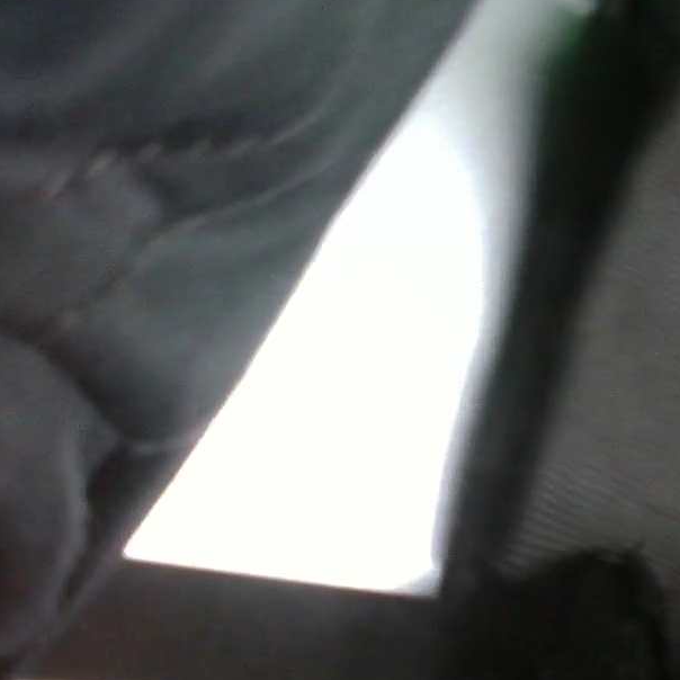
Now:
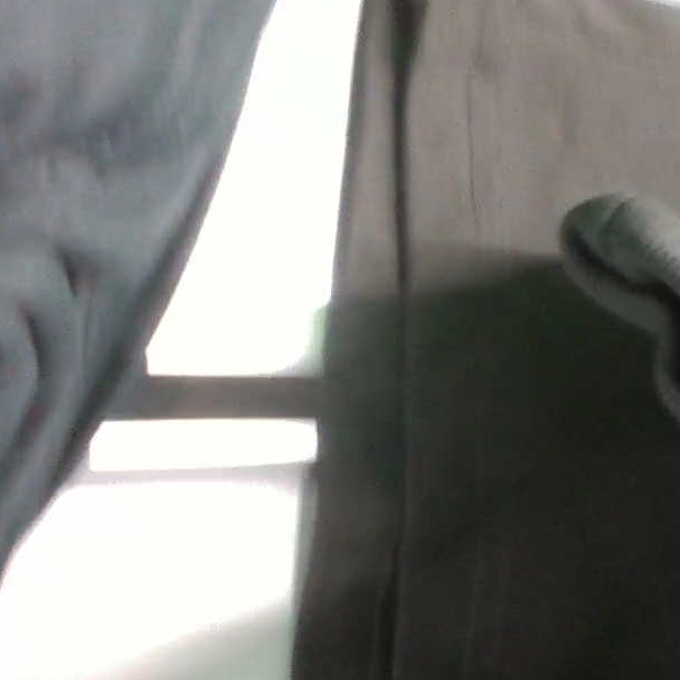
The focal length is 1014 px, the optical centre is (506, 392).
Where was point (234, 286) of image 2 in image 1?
[285, 482]
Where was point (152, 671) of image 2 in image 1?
out of view
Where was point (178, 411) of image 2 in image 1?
out of view
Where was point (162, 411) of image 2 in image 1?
out of view
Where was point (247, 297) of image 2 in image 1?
[300, 504]
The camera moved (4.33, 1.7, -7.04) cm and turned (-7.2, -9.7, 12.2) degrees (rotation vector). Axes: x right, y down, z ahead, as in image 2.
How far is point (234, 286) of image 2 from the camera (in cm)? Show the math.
In image 1: (285, 482)
Lens distortion: small
With the camera's turn undone = (285, 482) rotated by (7.2, 9.7, -12.2) degrees = (470, 380)
Shift in x = 470 − 234 = 236 px
Pixels from centre = 470 − 506 = -36 px
Depth = (focal length × move right − pixels from centre × move ahead) ÷ shift = (1014 × 4.33 − (-36) × (-7.04)) ÷ 236 = (4390.62 − 253.44) ÷ 236 = 4137.18 ÷ 236 = 17.5 cm
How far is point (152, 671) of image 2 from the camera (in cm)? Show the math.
In image 1: out of view, so can't triangulate
Depth ≈ 16.9 cm
